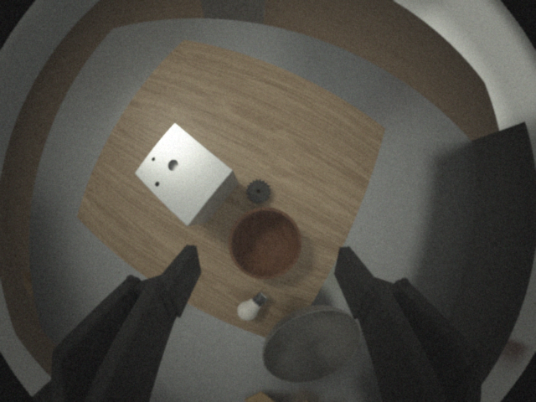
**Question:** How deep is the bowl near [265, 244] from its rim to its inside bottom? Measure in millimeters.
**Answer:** 38 mm

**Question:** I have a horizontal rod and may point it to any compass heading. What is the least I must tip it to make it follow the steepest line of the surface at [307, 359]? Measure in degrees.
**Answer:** 53°

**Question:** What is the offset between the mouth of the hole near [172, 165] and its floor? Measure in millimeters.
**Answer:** 7 mm

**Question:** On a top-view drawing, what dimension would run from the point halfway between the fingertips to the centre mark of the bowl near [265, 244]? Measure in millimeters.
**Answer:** 6 mm

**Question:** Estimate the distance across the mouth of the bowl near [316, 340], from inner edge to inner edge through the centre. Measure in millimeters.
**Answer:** 136 mm

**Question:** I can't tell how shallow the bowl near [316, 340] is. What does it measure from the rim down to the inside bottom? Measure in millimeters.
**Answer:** 51 mm

